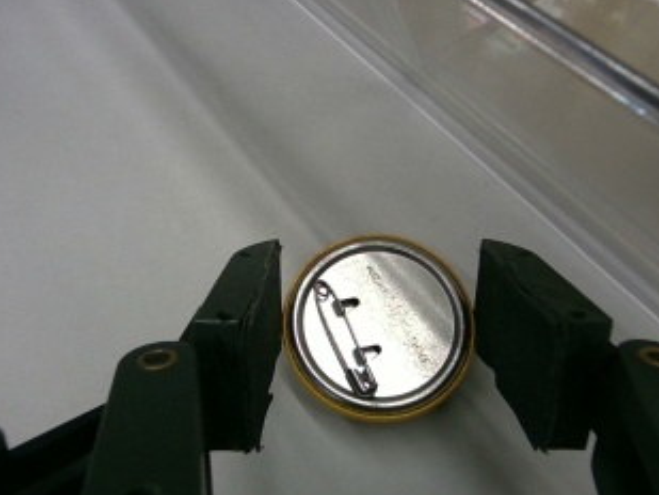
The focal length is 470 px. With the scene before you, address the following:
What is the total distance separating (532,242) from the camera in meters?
0.126

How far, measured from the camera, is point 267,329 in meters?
0.084

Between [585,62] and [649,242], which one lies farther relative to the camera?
[585,62]

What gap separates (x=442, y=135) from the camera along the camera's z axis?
14.4cm

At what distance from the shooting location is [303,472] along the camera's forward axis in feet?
0.336

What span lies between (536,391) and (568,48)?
0.136 metres

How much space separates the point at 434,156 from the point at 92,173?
0.341ft

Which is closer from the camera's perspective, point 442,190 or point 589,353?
point 589,353

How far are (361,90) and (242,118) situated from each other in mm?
41

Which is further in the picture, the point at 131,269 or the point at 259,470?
the point at 131,269

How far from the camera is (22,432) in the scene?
0.108 m

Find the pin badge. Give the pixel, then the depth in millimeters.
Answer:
(380, 327), 88 millimeters

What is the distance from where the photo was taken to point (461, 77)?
0.150 m

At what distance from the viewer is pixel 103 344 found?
117 mm

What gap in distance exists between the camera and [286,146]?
14.4 cm

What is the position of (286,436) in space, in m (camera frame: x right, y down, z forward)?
(-0.010, 0.043, 0.106)

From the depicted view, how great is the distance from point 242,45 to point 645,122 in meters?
0.136

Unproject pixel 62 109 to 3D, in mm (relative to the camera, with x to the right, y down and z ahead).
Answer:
(-88, -46, 154)
